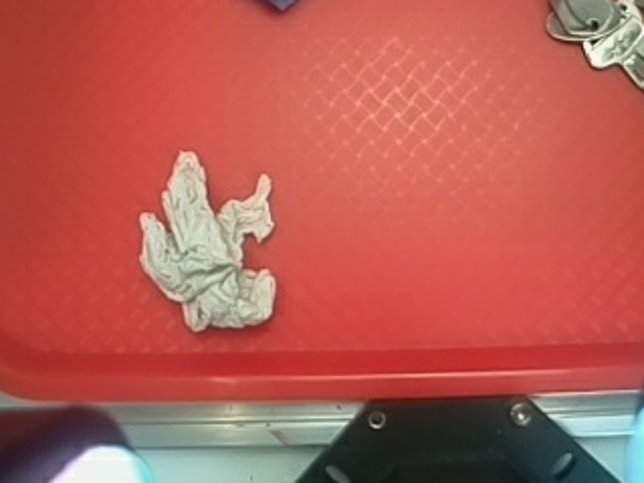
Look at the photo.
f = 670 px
Q1. How far is the silver keys @ <616, 23> from where the picture was taken?
A) 2.8 centimetres B) 28.5 centimetres C) 6.1 centimetres D) 13.2 centimetres
A1. B

Q2. How far is the tray @ <392, 344> from where the picture was taken?
A) 99.5 centimetres B) 53.9 centimetres C) 183.8 centimetres D) 29.2 centimetres
A2. D

Q3. How far is the point at <49, 138> from where the picture was taken?
A) 30.8 centimetres B) 54.1 centimetres
A3. A

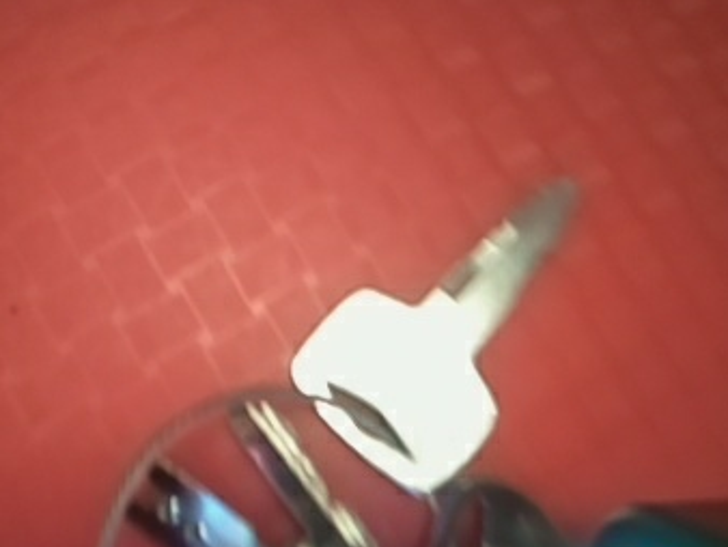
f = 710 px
Q4. How far is the point at <229, 354> from where the picture was taken?
A) 20.8 centimetres B) 14.0 centimetres C) 9.4 centimetres D) 6.4 centimetres
A4. C

Q5. How far is the point at <337, 334> from where the picture was taken?
A) 18.2 centimetres B) 9.7 centimetres C) 64.9 centimetres D) 34.4 centimetres
A5. B

Q6. How far is the silver keys @ <360, 541> from where the picture was taken?
A) 2.0 centimetres B) 4.2 centimetres C) 9.0 centimetres D) 0.9 centimetres
A6. C

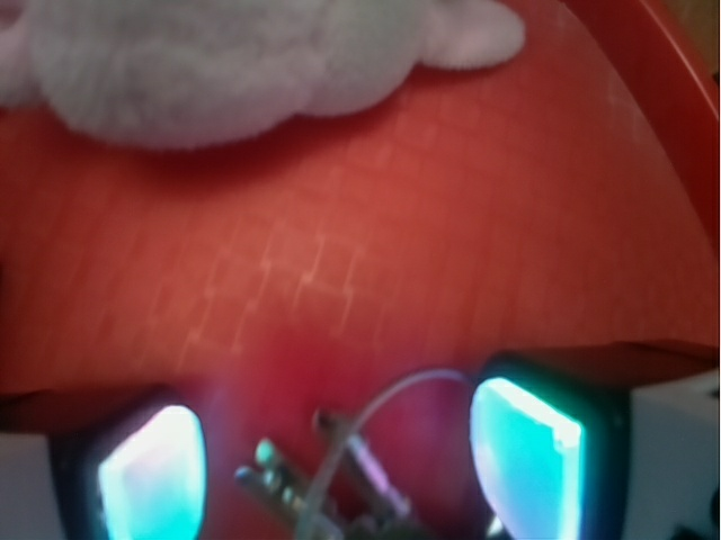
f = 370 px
Q7. How far is the keys @ <376, 475> from where the picture was taken?
A) 6.8 centimetres B) 2.7 centimetres C) 1.7 centimetres D) 4.3 centimetres
A7. A

Q8. How far is the pink plush toy @ <225, 55> from where the picture was taken?
A) 4.8 centimetres B) 1.3 centimetres C) 0.7 centimetres D) 2.5 centimetres
A8. A

Q9. How far is the point at <242, 383> from where the picture was taken?
A) 6.6 centimetres B) 3.7 centimetres
A9. A

